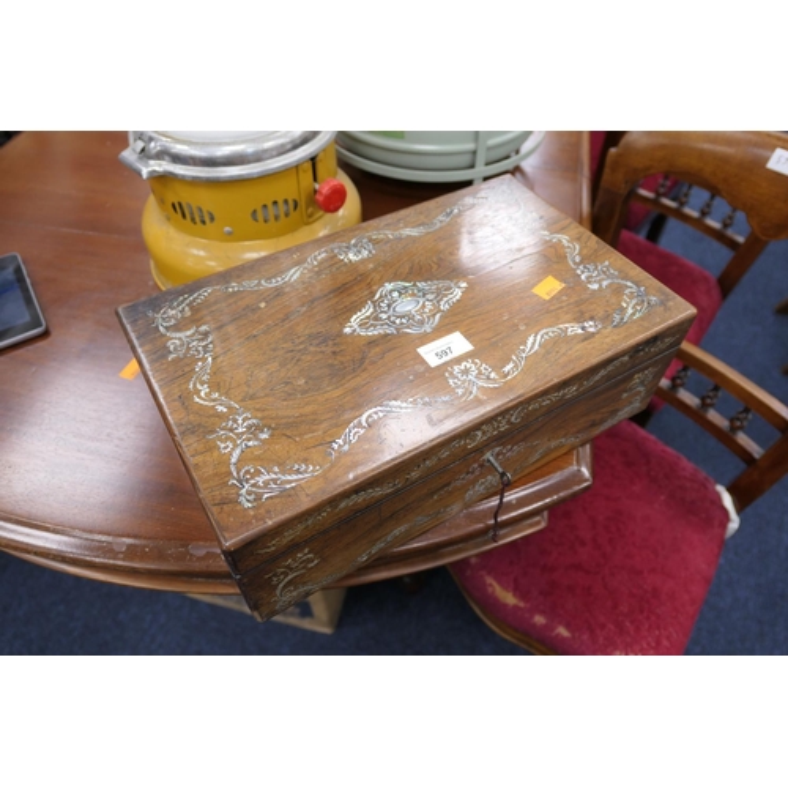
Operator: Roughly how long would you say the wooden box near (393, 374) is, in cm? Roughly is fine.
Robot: 44 centimeters
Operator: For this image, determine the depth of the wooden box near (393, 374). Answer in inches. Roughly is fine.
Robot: 27 inches
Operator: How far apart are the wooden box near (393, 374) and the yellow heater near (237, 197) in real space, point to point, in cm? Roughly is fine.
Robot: 25 centimeters
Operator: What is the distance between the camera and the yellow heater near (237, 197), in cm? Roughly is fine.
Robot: 77 centimeters
